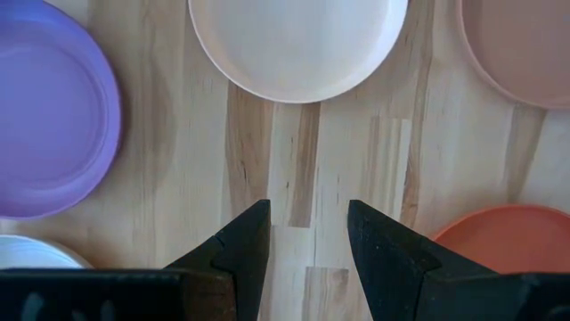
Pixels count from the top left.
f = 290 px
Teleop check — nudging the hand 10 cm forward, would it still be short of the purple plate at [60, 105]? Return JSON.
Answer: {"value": true}
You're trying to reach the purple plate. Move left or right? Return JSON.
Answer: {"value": "left"}
